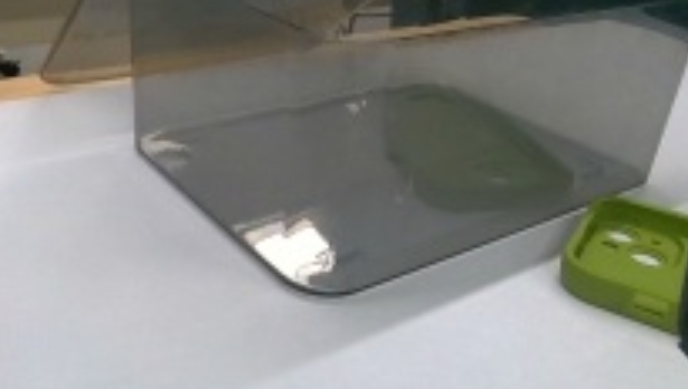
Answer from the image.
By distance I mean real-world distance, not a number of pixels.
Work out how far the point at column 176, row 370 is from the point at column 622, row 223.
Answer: approx. 21.1 cm
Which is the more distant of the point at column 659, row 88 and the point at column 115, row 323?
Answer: the point at column 659, row 88
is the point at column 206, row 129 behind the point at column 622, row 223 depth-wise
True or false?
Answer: false
